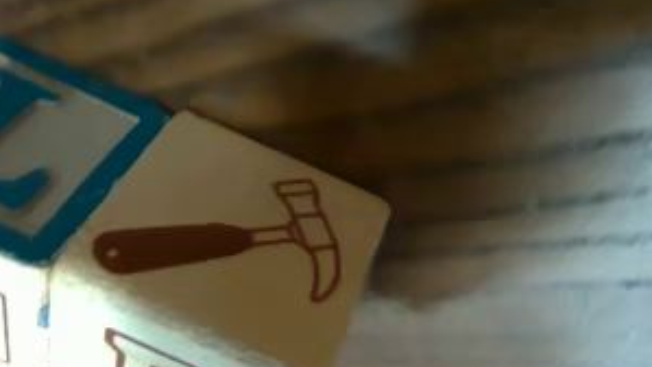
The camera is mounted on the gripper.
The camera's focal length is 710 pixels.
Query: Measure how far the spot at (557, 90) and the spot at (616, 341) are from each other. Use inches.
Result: ~1.6 inches
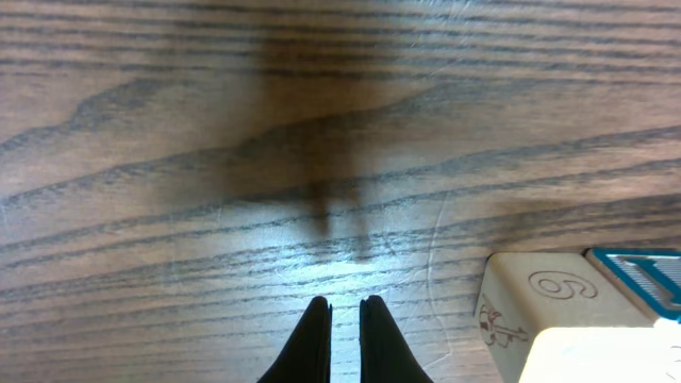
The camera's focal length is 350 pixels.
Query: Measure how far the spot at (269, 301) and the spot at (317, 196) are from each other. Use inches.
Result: ~1.7 inches
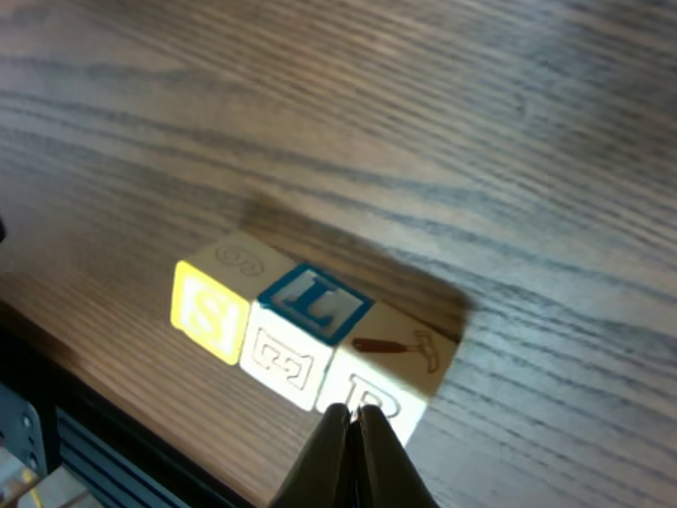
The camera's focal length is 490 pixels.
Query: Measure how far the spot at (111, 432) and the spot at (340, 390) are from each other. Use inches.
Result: ~7.3 inches
